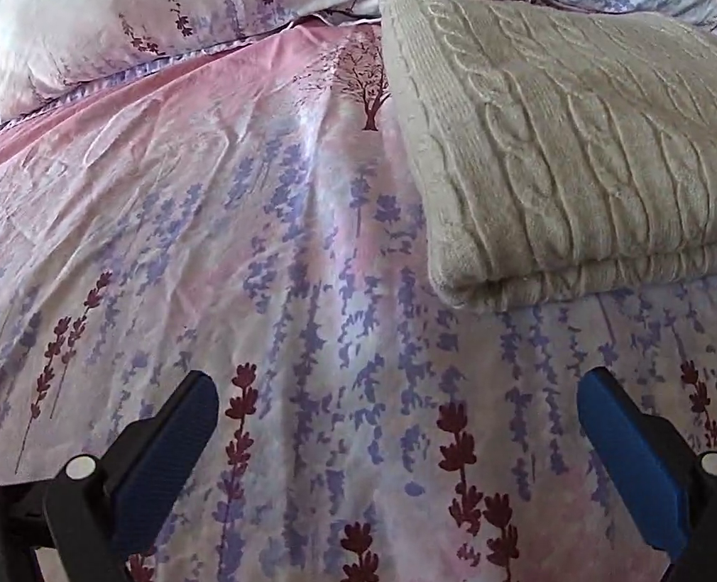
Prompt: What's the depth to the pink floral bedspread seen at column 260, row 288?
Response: 6.2 inches.

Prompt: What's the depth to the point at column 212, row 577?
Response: 3.9 inches.

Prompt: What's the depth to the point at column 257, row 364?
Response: 5.5 inches.

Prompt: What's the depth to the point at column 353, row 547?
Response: 4.0 inches.

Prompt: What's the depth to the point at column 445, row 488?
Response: 4.2 inches.

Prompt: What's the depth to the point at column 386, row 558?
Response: 3.9 inches.

